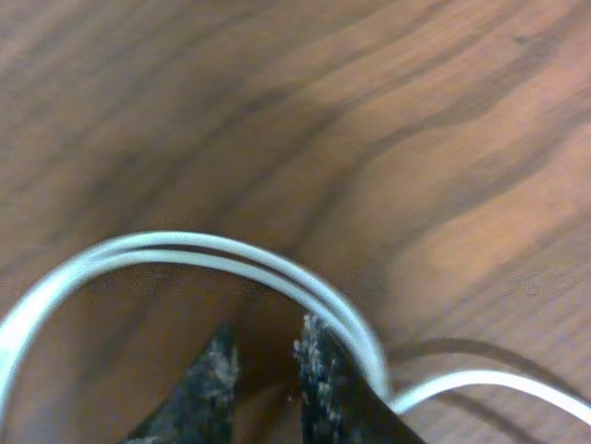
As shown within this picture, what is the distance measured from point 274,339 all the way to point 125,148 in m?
0.06

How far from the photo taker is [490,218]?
0.363 feet

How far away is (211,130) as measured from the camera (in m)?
0.10

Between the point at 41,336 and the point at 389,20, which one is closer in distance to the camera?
the point at 41,336

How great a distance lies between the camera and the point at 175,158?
0.10m

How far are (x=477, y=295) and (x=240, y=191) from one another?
0.07 m

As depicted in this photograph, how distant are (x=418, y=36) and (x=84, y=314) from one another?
0.12m

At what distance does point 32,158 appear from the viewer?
0.319 ft

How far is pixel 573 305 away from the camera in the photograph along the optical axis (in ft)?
0.36

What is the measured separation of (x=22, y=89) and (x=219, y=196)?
0.06 metres

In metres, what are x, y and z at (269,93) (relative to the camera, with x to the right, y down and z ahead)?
(-0.007, -0.034, 0.107)

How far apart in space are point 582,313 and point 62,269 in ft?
0.44

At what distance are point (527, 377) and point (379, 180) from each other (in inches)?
2.46

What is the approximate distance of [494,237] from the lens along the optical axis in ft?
0.36

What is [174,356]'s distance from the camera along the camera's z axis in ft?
0.32

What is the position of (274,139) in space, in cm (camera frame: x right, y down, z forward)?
(-0.6, -2.2, 10.6)

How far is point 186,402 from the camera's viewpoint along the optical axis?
2.43 inches

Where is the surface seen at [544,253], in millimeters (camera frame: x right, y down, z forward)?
(65, 8, 111)

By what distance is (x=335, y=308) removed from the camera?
102 millimetres
